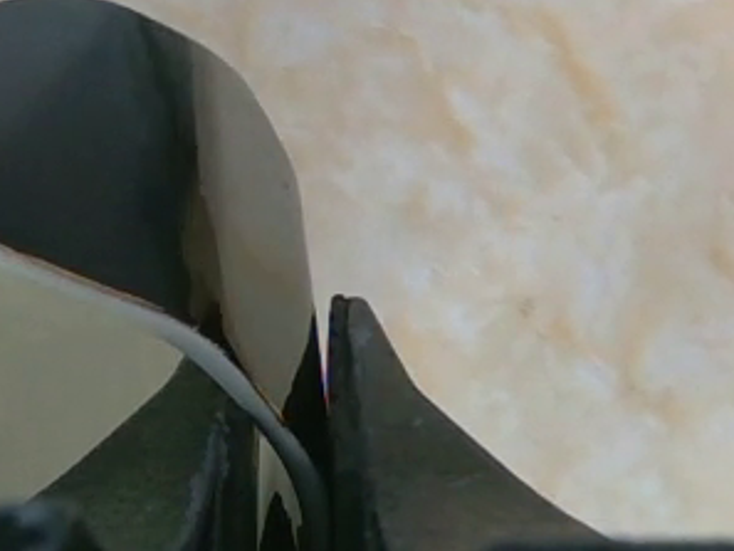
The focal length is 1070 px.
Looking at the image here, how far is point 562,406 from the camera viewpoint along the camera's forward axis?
0.409 meters

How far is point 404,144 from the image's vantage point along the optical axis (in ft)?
1.225

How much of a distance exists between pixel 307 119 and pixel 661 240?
14.4 centimetres

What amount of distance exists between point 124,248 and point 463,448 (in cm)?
4.2

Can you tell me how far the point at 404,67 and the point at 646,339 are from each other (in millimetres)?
141

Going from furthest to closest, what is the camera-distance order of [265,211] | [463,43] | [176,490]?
[463,43] > [265,211] > [176,490]

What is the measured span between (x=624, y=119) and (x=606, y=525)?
1.106 feet

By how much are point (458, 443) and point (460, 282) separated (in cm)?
29.4

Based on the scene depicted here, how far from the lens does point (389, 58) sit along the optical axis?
0.367 m

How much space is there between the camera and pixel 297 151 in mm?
362

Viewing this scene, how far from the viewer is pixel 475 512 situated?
3.13 inches

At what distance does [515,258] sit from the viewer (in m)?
0.393

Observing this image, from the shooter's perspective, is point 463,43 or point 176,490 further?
point 463,43

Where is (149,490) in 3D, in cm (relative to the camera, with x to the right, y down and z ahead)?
(-1.7, 1.7, 8.5)

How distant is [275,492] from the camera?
11.6 centimetres

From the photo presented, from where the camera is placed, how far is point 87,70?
5.84 inches

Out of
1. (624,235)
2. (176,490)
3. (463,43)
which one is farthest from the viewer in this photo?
(624,235)

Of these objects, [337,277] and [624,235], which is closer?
[337,277]

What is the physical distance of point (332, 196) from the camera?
369 millimetres

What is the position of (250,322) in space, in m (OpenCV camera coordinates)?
(-0.014, 0.005, 0.124)

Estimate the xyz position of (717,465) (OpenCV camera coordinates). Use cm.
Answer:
(13.6, 7.3, 43.3)

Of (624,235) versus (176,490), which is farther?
(624,235)

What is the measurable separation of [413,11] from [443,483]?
0.300 m
